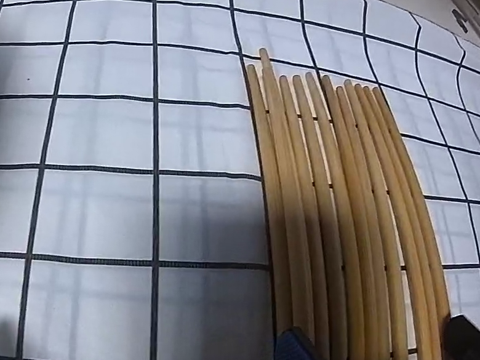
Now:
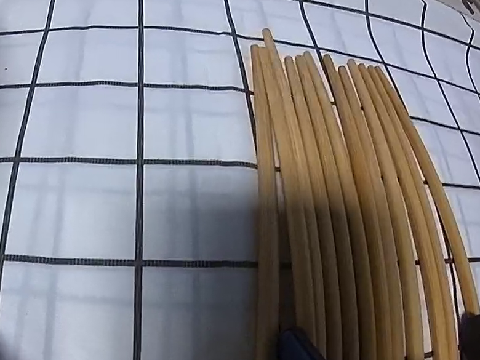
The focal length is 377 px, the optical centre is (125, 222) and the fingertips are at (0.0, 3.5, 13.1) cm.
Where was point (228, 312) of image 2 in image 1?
[233, 309]
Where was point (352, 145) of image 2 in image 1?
[346, 160]
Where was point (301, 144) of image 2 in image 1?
[297, 159]
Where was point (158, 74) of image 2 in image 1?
[171, 90]
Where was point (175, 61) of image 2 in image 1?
[186, 78]
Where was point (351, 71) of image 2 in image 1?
[347, 91]
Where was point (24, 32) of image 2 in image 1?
[45, 44]
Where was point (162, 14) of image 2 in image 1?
[175, 32]
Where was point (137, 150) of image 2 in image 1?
[153, 161]
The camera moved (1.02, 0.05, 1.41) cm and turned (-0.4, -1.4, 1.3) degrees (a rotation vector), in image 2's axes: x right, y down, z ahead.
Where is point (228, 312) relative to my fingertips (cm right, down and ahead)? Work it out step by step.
Same point in image 1: (233, 309)
Lens distortion: small
Corrected for the turn = (233, 309) rotated by (0.4, 1.4, -1.3) degrees = (245, 304)
Disparity in x = 245 − 228 = 17 px
Pixels from centre = 245 − 125 = 120 px
Depth = (focal length × move right − pixels from centre × move ahead) ÷ disparity = (377 × 1.02 − 120 × 1.41) ÷ 17 = (384.54 − 169.2) ÷ 17 = 215.34 ÷ 17 = 12.7 cm
Right of the camera ≈ 3.6 cm
Down from the camera ≈ 3.2 cm
From the fingertips = (right, down, depth) − fingertips = (3.6, 3.2, 12.7) − (0.0, 3.5, 13.1) = (3.6, -0.3, -0.4) cm
Between the fingers? maybe
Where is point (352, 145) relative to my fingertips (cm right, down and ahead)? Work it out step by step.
Same point in image 1: (346, 160)
Lens distortion: too large to triangulate
Depth ≈ 14.0 cm
Right of the camera ≈ 9.9 cm
Down from the camera ≈ -3.4 cm
From the fingertips = (right, down, depth) − fingertips = (9.9, -3.4, 14.0) − (0.0, 3.5, 13.1) = (9.9, -6.9, 0.9) cm
Between the fingers? no
